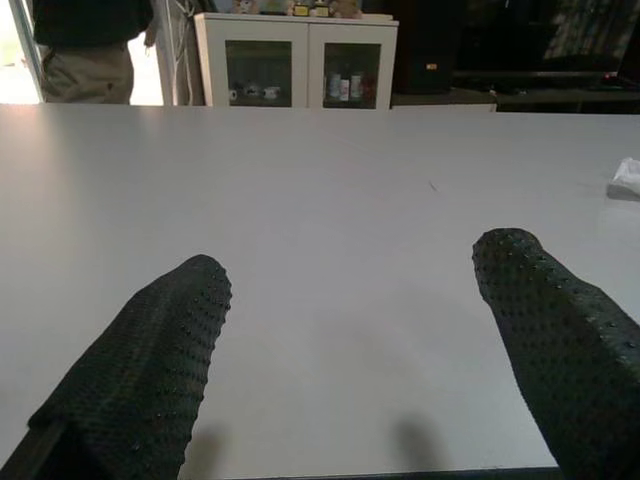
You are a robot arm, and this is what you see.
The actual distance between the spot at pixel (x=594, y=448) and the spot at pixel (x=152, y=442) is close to 6.7cm.
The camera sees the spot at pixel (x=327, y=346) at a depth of 18.9cm.
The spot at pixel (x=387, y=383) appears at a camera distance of 17.1cm.
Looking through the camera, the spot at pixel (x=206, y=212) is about 31.6cm away.
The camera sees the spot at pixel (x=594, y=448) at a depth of 6.2cm.
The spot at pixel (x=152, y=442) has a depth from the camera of 6.2cm.
